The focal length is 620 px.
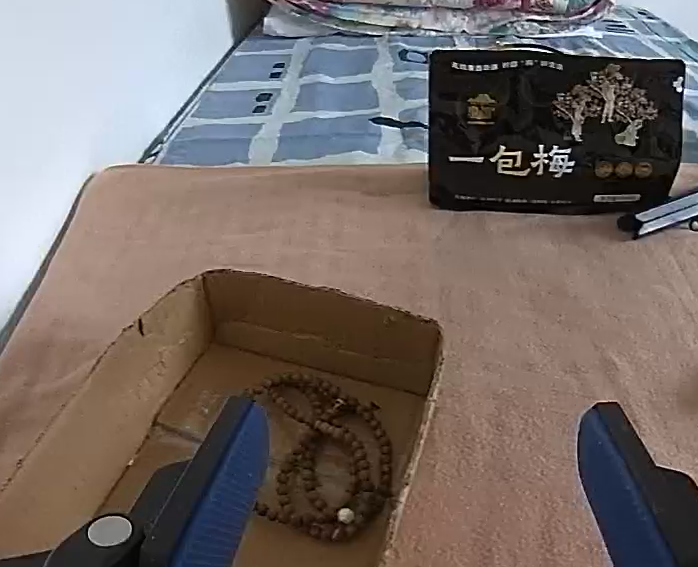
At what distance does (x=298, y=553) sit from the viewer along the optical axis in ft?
0.96

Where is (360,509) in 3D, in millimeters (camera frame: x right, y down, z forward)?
(4, 117, 304)

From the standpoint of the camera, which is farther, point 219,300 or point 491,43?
point 491,43

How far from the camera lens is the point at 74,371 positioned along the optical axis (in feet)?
1.34

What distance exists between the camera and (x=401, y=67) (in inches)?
37.21

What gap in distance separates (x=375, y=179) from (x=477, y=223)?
0.12 m

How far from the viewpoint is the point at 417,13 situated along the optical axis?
3.637 ft

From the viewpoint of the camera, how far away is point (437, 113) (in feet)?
1.69

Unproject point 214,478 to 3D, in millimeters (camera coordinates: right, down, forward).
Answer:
(-21, 30, 92)

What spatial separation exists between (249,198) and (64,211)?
0.613 ft

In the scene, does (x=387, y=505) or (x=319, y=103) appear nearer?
(x=387, y=505)

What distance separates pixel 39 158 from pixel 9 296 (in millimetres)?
132

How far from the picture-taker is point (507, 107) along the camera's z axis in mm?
510

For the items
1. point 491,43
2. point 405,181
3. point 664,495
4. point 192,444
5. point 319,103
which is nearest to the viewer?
point 664,495

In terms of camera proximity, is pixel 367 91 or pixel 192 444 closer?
pixel 192 444

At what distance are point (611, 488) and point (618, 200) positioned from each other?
50.9 centimetres

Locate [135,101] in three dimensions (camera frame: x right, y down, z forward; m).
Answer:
(-0.272, -0.223, 0.718)

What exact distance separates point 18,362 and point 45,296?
0.252 ft

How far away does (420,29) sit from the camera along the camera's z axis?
1.12 m

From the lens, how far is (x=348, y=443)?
334mm

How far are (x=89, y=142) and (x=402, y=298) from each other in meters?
0.38

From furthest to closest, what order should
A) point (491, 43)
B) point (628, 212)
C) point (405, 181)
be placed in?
1. point (491, 43)
2. point (405, 181)
3. point (628, 212)

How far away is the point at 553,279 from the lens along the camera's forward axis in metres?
0.47
